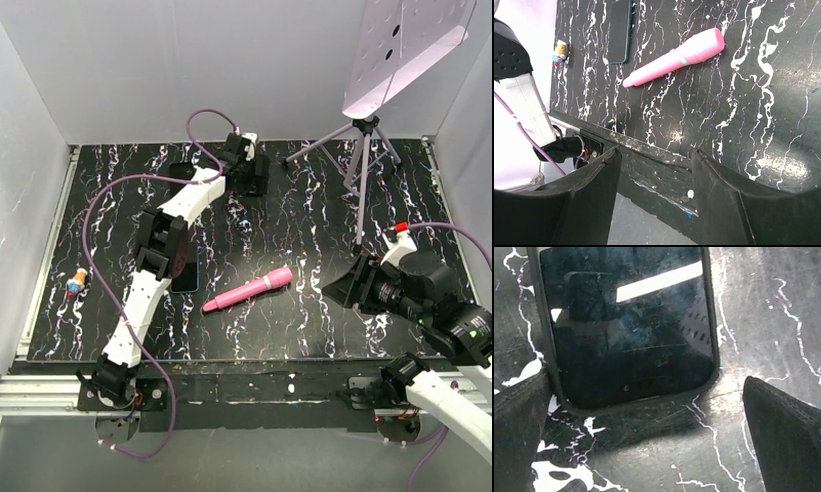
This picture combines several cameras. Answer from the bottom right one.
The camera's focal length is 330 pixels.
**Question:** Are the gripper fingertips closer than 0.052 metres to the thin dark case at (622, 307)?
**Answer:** Yes

